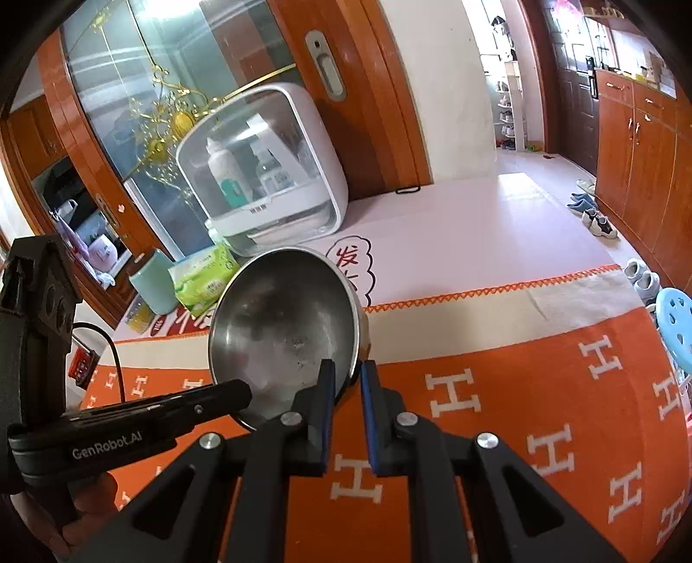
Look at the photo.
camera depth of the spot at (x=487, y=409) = 19.7 cm
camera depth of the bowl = 17.9 cm
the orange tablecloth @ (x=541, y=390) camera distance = 18.4 cm
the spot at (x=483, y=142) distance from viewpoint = 42.2 cm
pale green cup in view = yes
